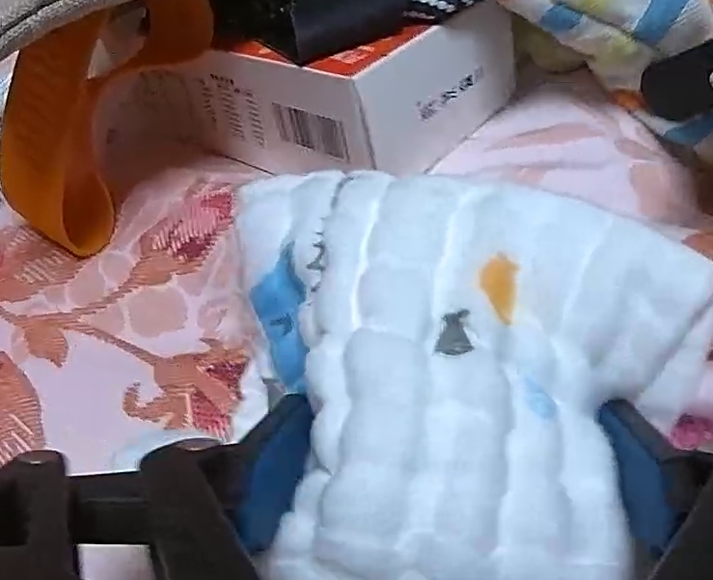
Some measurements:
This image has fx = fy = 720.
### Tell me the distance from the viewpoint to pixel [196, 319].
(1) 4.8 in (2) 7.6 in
2

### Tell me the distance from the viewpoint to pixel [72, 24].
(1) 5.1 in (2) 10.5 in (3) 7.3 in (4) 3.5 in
3

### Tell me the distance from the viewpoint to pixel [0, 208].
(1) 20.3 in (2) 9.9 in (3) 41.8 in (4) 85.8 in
2

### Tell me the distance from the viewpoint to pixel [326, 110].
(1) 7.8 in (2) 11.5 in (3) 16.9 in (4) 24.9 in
1

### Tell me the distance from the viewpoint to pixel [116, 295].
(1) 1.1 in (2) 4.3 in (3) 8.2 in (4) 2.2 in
3

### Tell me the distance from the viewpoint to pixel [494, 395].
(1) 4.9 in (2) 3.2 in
1

